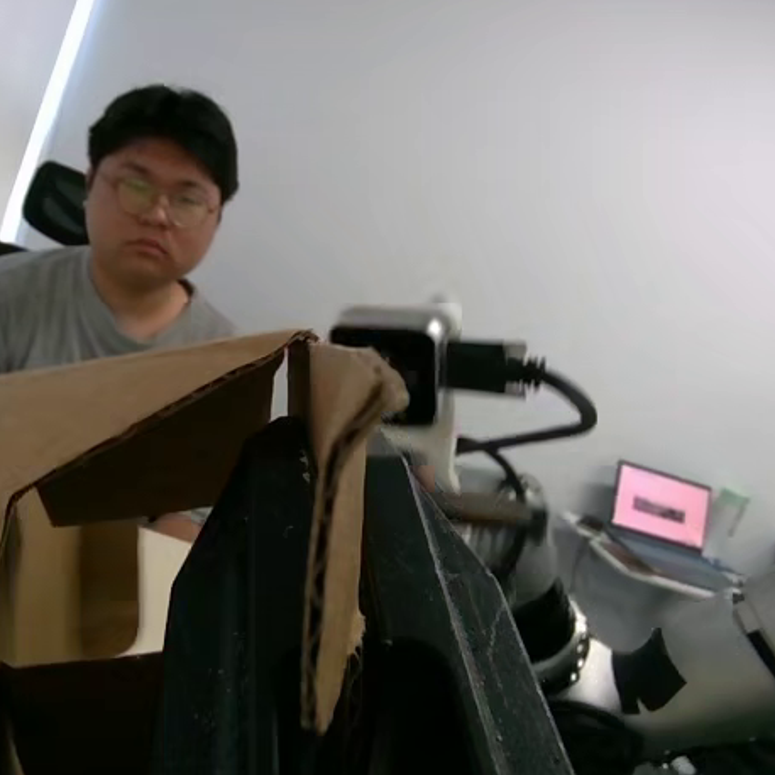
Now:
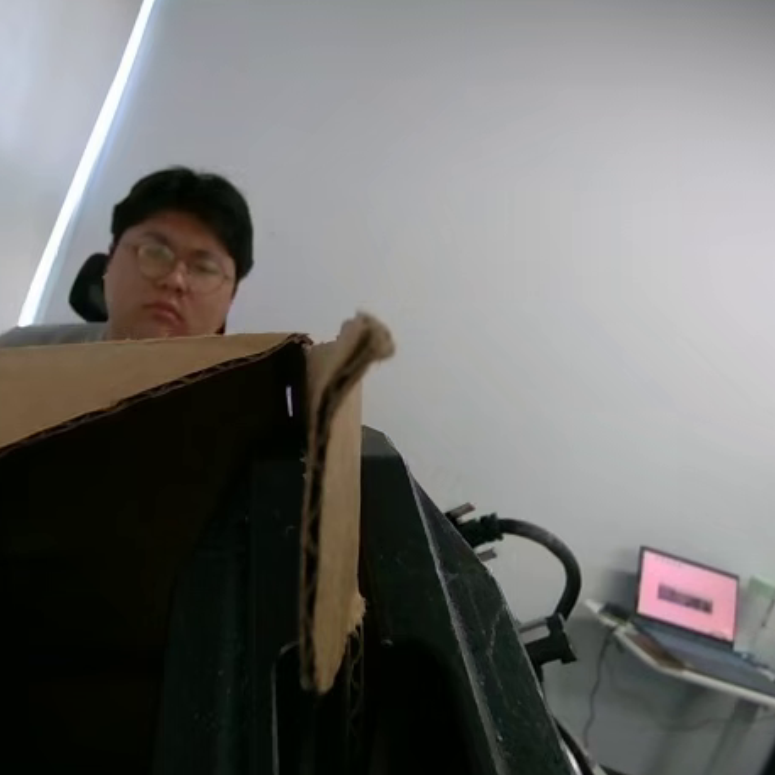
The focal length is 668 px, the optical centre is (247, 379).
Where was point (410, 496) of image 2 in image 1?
on the gripper
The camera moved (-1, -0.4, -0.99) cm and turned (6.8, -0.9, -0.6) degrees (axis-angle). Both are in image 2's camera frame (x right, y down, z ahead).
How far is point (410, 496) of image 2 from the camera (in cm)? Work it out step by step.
Match in image 1: it moves with the camera, so can't triangulate
Depth by eye ~ 7.1 cm
